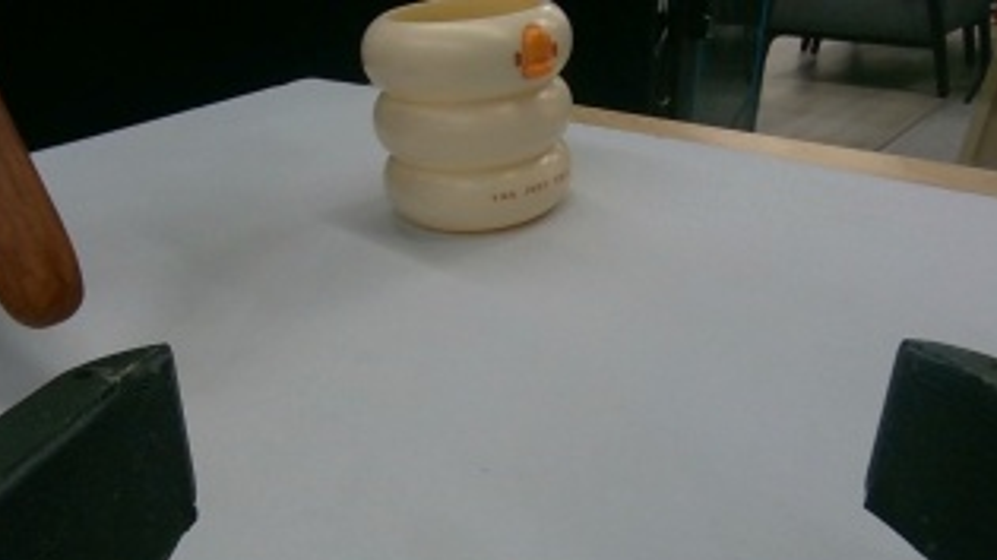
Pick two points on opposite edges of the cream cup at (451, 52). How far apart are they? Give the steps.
Real size ≈ 9.7 cm
Endpoints: (362, 52), (568, 52)
Size in the image = 568 - 362 = 206 px
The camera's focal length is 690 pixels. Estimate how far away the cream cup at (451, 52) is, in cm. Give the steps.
Depth = focal length × real size / size in the image = 690 × 9.7 / 206 = 32.5 cm
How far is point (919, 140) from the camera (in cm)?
237.2
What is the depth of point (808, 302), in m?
0.281
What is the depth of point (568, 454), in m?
0.220
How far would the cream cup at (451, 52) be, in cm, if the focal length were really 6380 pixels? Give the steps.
Depth = focal length × real size / size in the image = 6380 × 9.7 / 206 = 300.4 cm
